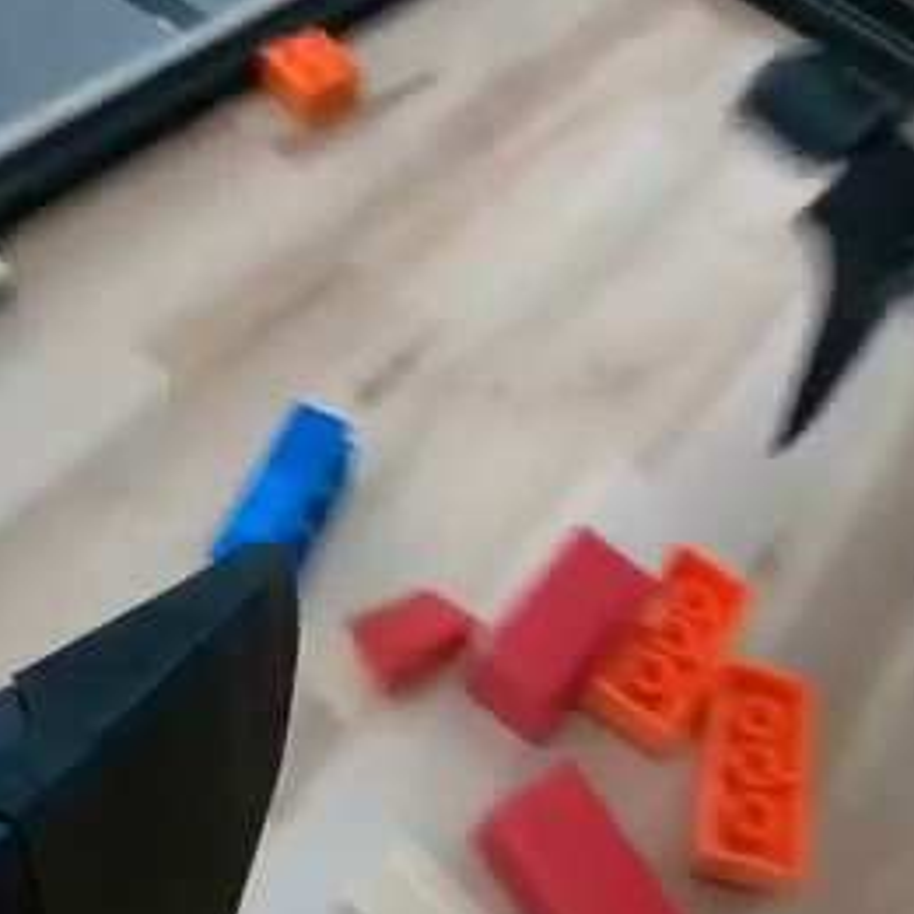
**Which side edge, left or right, could the blue block seen at <295, 488> reach with the shorter sideways trip?**
left

**Printed on a clear overhead transparency and flipped over, which side of the plain red block seen at <558, 856> would the orange block seen at <754, 779> show up on, left or right?**
left

